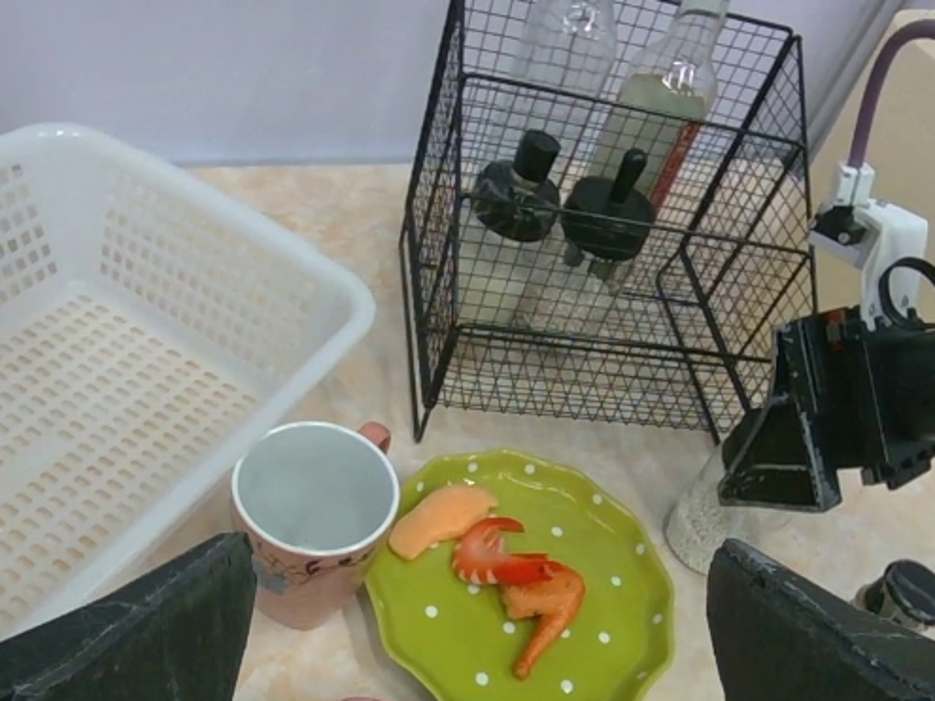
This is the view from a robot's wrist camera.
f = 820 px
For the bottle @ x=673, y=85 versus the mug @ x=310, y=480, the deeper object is the bottle.
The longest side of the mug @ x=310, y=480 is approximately 11.3 cm.
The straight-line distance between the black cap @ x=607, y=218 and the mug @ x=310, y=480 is 25.8 cm.
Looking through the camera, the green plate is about 47.4 cm away.
